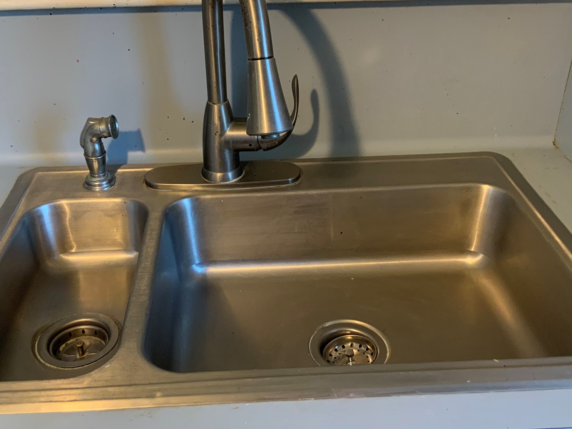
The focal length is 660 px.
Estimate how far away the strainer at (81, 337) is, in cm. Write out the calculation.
Edge pixels: (34, 353), (119, 329)
Real span ≈ 12.4 cm
Span in pixels = √((119 - 34)² + (353 - 329)²) = 88 px
Distance from the camera = focal length · real span / span in pixels = 660 · 12.4 / 88 = 93.0 cm
